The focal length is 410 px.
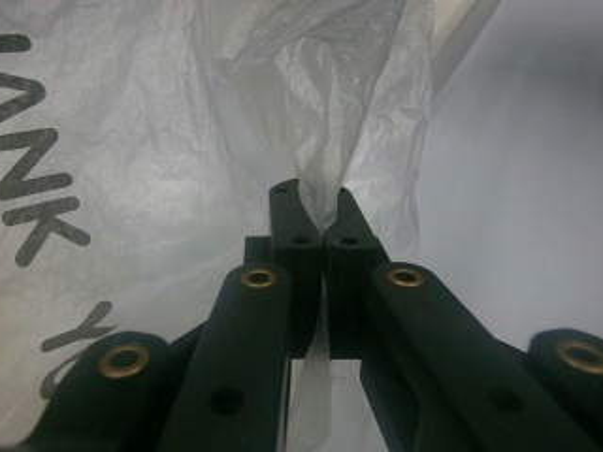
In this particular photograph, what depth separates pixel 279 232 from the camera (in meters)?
0.091

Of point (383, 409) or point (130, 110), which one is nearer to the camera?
point (383, 409)

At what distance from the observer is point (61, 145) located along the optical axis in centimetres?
15.9

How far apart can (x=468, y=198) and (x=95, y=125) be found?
212 millimetres

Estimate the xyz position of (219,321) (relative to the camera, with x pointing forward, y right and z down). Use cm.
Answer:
(6.6, -1.3, 1.5)

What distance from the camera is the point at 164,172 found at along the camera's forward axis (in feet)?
0.594

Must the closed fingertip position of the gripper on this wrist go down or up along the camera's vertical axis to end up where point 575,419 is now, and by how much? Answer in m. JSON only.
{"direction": "down", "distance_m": 0.019}

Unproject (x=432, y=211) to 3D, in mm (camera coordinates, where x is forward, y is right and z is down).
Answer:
(250, 78, -9)

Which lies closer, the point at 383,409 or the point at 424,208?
the point at 383,409

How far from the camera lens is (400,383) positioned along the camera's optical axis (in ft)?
0.220

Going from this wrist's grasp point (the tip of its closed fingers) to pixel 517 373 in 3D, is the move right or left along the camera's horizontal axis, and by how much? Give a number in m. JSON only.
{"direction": "right", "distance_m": 0.025}

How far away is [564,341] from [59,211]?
0.563 feet

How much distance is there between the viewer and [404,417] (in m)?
0.067

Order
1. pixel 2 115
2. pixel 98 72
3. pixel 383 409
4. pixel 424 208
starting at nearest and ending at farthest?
pixel 383 409
pixel 2 115
pixel 98 72
pixel 424 208

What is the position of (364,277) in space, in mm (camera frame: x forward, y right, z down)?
(86, 13, 11)

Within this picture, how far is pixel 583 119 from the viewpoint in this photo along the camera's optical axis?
1.020ft

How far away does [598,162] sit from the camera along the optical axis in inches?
11.11

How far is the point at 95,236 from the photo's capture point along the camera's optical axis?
0.558 ft

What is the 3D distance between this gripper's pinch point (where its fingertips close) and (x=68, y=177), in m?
0.115

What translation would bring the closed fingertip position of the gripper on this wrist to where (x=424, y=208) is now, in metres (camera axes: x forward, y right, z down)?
(0.138, 0.070, -0.017)

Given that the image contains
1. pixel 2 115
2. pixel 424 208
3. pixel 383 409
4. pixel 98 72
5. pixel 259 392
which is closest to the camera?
pixel 259 392

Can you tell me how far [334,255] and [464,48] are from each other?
1.164 ft

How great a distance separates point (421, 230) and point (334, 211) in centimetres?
15.1

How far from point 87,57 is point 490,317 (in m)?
0.220

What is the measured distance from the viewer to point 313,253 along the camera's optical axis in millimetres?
87

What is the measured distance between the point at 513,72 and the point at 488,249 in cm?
19.3
